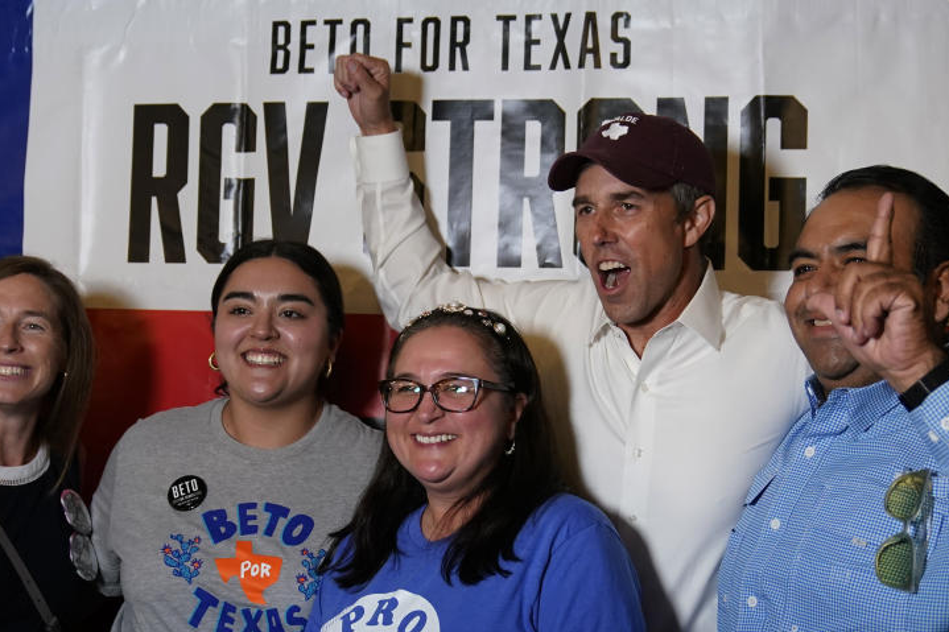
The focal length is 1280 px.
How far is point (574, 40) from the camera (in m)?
1.947
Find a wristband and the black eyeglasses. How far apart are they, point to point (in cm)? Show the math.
Wristband: at (936, 379), depth ≈ 110.3 cm
Black eyeglasses: at (438, 391), depth ≈ 143.4 cm
Offset across the image ≈ 44.4 cm
Depth offset = 143.4 - 110.3 = 33.1 cm
Distance = √(offset across the image² + depth offset²) = √(44.4² + 33.1²) = 55.4 cm
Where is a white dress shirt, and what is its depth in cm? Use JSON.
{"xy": [622, 405], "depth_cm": 160.4}
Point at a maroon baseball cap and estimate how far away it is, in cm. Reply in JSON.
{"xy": [640, 155], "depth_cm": 155.5}
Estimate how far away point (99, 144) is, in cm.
208.3
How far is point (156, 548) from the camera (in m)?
1.583
